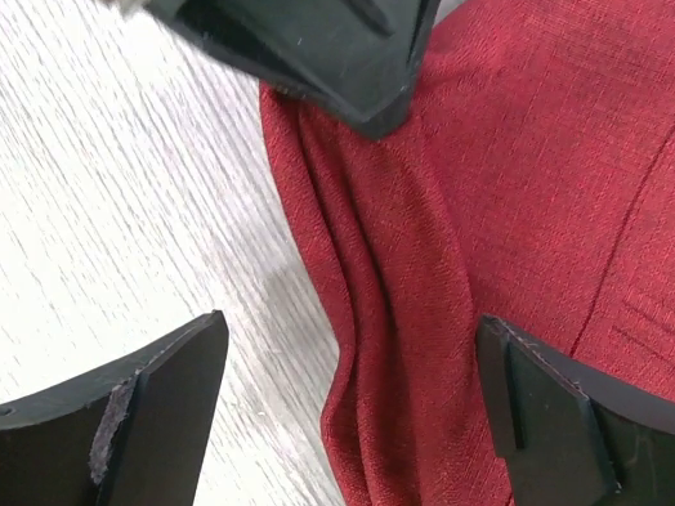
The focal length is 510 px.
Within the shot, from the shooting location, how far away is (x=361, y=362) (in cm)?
16.8

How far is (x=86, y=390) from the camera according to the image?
8.9cm

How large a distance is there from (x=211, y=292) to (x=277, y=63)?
0.104m

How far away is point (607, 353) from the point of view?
7.00 inches

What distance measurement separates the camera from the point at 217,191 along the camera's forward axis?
7.35 inches

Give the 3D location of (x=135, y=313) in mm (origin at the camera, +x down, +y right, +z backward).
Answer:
(23, -75, -191)

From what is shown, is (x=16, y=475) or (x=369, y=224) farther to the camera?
(x=369, y=224)

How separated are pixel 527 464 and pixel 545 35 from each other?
14.3 cm

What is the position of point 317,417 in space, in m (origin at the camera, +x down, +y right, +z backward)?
(0.062, -0.007, -0.187)

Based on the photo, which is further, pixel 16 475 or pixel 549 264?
pixel 549 264

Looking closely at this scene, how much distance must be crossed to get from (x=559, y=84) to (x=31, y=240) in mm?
201

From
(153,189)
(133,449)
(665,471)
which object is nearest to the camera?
(665,471)

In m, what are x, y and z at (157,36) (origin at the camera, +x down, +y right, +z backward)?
(-0.078, -0.064, -0.186)

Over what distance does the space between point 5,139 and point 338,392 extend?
15.3 cm

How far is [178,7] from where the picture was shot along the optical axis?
81 millimetres

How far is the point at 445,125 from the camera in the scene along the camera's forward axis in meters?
0.177

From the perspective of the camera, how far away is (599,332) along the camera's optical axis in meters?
0.178

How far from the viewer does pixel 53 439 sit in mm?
69

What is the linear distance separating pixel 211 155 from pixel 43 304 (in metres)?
0.086

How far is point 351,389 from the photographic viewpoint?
17.1 cm

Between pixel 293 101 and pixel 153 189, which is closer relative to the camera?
pixel 293 101

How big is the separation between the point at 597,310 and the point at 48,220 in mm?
205

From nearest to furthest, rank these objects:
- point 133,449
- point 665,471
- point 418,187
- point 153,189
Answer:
point 665,471, point 133,449, point 418,187, point 153,189
